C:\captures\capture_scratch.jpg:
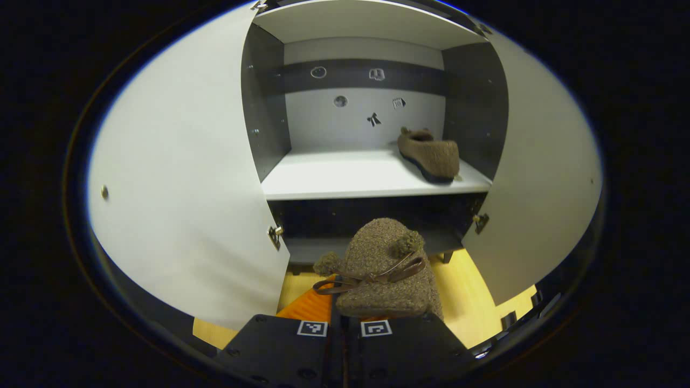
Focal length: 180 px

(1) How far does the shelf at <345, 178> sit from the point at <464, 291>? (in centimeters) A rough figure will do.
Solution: 50 centimeters
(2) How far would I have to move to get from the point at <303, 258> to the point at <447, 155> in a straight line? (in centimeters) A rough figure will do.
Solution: 38 centimeters
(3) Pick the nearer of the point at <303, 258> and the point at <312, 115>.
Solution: the point at <303, 258>
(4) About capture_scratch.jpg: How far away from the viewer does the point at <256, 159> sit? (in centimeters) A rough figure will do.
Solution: 29 centimeters
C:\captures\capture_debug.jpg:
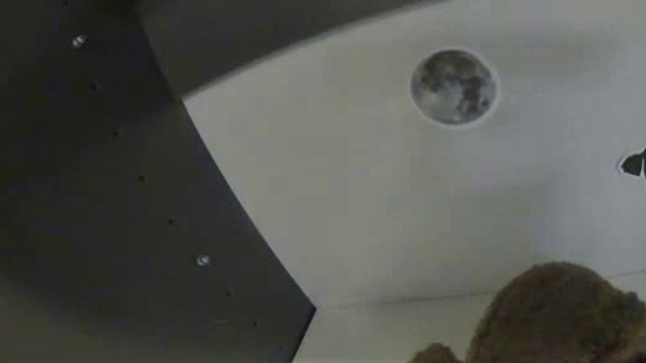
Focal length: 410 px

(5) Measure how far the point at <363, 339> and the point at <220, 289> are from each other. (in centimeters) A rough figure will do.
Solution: 10 centimeters
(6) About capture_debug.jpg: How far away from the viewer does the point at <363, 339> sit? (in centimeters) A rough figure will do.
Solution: 25 centimeters
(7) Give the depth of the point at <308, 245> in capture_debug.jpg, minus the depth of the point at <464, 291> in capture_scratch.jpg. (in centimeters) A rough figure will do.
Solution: -8 centimeters
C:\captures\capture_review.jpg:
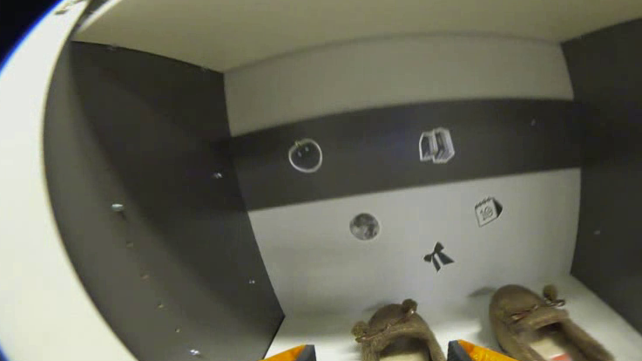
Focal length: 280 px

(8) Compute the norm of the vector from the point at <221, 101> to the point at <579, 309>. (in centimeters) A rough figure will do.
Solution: 59 centimeters
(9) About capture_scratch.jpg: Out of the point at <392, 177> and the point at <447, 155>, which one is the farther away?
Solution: the point at <392, 177>
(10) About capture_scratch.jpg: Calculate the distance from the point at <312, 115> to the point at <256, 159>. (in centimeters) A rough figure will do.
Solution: 25 centimeters
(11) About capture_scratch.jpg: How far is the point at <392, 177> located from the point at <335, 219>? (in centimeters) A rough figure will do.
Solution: 24 centimeters
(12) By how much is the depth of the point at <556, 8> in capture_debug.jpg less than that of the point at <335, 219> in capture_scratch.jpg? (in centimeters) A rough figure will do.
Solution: 36 centimeters
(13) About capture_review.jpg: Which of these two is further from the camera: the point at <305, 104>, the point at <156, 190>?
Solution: the point at <305, 104>
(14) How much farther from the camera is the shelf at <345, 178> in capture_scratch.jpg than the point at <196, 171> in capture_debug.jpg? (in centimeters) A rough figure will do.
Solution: 8 centimeters
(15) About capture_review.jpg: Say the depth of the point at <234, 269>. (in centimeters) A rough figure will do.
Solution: 32 centimeters
